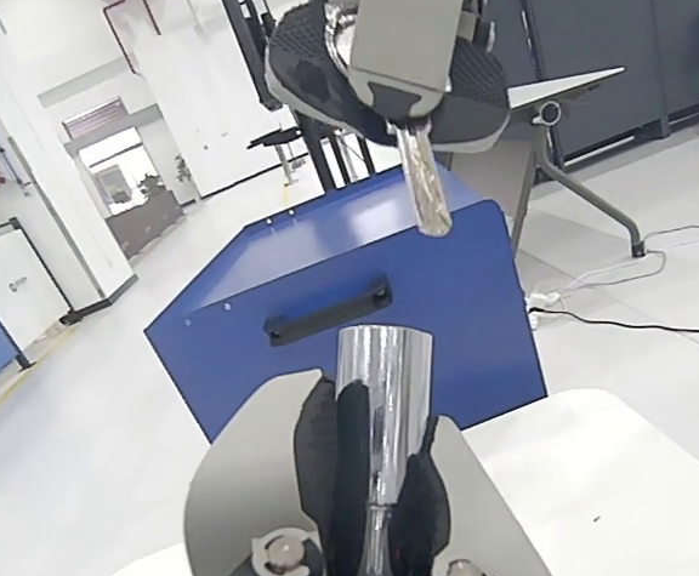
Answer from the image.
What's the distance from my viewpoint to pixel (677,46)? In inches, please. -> 157.5 in or so.
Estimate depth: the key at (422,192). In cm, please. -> 13.7 cm or so.
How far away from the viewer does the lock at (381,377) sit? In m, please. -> That's 0.116 m.
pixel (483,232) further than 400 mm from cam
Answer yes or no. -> Yes.
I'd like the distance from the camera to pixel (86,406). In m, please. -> Depth: 3.476 m.
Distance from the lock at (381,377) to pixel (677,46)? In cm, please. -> Around 469.1 cm, point to point.
